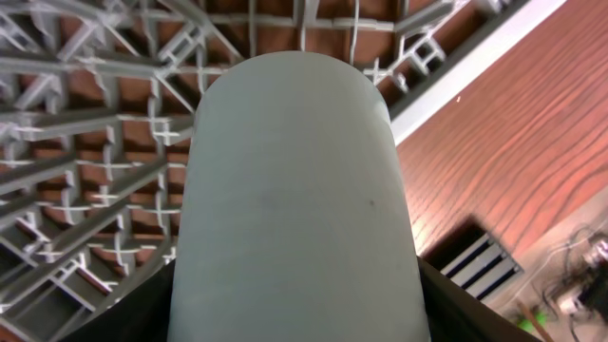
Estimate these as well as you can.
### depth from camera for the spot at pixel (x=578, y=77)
About 25.9 centimetres

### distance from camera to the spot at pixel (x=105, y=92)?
About 24.0 centimetres

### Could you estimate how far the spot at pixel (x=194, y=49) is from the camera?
About 23.2 centimetres

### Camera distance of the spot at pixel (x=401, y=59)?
About 23.6 centimetres

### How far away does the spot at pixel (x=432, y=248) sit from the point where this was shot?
About 29.5 centimetres

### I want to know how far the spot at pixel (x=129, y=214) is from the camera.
About 26.7 centimetres

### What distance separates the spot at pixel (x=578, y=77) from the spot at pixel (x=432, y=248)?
About 19.2 centimetres

